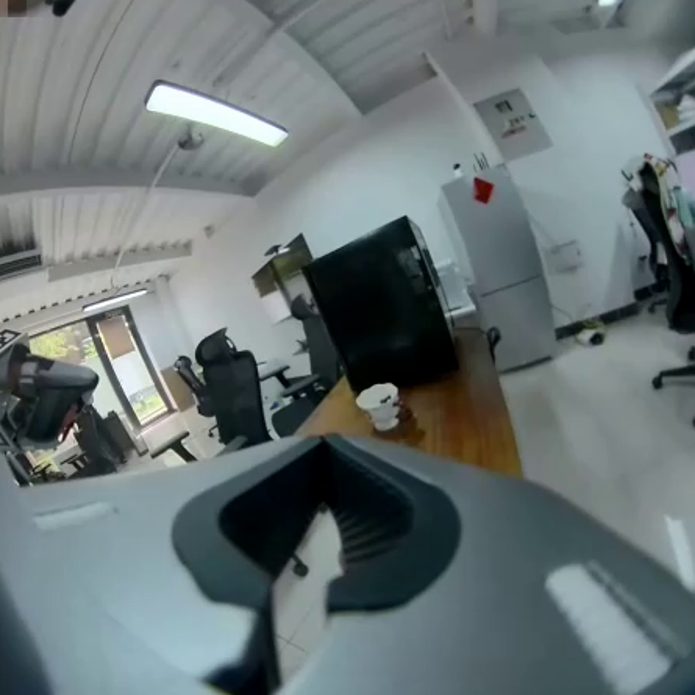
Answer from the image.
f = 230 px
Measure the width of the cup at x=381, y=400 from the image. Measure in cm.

Around 9.1 centimeters across.

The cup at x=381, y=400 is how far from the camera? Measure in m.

Estimated at 0.548 meters.

